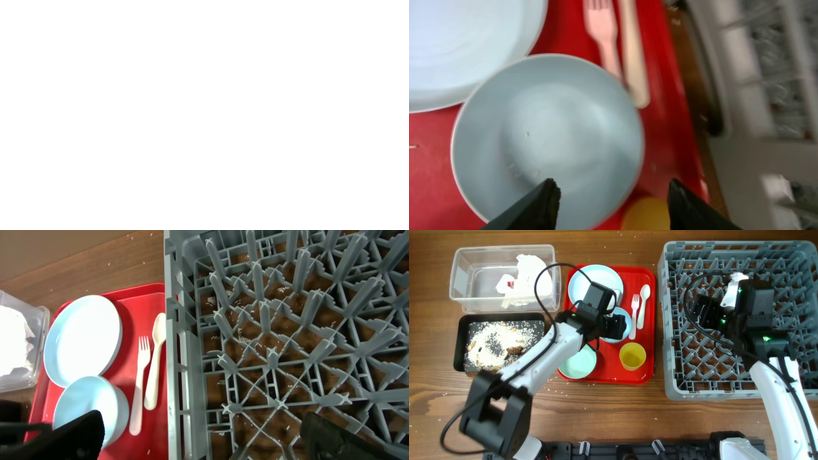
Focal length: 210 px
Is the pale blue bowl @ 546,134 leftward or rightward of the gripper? left
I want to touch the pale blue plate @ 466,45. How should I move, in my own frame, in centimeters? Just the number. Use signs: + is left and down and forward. [+11.1, -5.2, +9.2]
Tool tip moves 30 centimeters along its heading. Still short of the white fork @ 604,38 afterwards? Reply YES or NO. NO.
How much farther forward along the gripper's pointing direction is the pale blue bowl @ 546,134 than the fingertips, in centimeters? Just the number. 7.8
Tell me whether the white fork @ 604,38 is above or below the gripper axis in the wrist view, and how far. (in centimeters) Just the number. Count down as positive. -5.2
